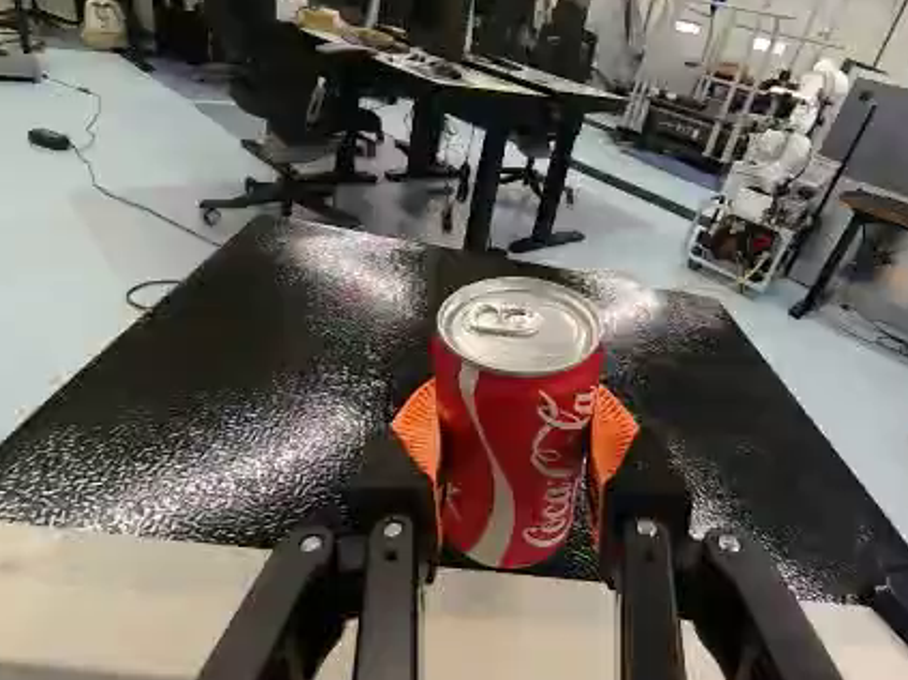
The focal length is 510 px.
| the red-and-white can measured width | 5.1 cm |
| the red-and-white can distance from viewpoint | 17.3 cm |
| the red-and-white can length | 11.8 cm |
